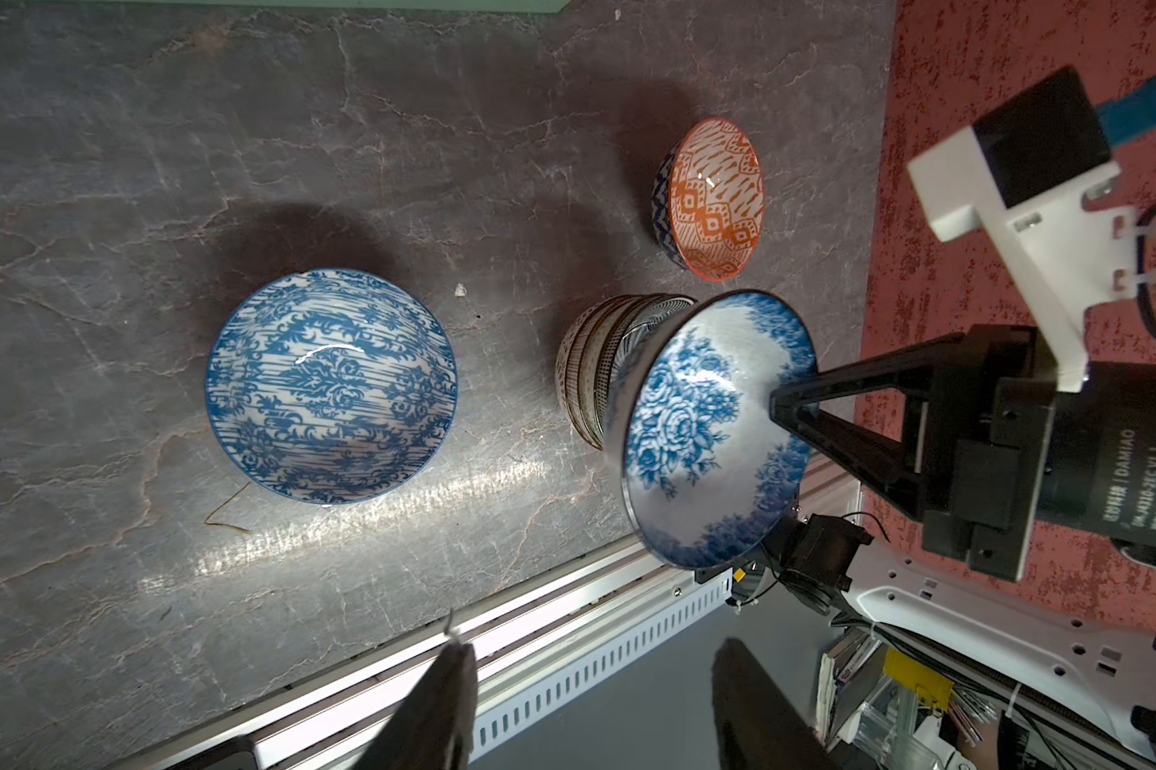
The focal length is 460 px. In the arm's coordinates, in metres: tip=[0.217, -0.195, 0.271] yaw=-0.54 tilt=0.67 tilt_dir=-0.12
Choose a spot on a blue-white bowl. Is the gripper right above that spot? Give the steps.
Blue-white bowl: at (333, 374)
Going straight down, the gripper lands at: (367, 420)
Gap right in the picture ≈ -0.014 m
Gap up in the picture ≈ 0.028 m
Picture right, in the arm's axes = (cos(yaw), sin(yaw)) = (cos(-0.54), sin(-0.54)) = (0.858, -0.514)
Picture up, in the arm's axes = (-sin(yaw), cos(yaw)) = (0.514, 0.858)
Move = gap right · picture right + gap up · picture up = -0.014 · (0.858, -0.514) + 0.028 · (0.514, 0.858) = (0.002, 0.031) m
New position = tip + move = (0.217, -0.195) + (0.002, 0.031) = (0.219, -0.164) m
Length of the move = √(0.002² + 0.031²) = 0.031 m
Lined up (within 0.02 m)? 0.031 ≥ 0.02, so no
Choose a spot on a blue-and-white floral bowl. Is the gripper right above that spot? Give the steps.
Blue-and-white floral bowl: at (709, 462)
Going straight down, the gripper lands at: (367, 420)
Gap right in the picture ≈ 0.143 m
Gap up in the picture ≈ -0.013 m
Picture right, in the arm's axes = (cos(yaw), sin(yaw)) = (cos(-0.54), sin(-0.54)) = (0.858, -0.514)
Picture up, in the arm's axes = (-sin(yaw), cos(yaw)) = (0.514, 0.858)
Move = gap right · picture right + gap up · picture up = 0.143 · (0.858, -0.514) + (-0.013) · (0.514, 0.858) = (0.116, -0.085) m
New position = tip + move = (0.217, -0.195) + (0.116, -0.085) = (0.333, -0.280) m
Length of the move = √(0.116² + (-0.085)²) = 0.144 m
Lined up (within 0.02 m)? 0.144 ≥ 0.02, so no
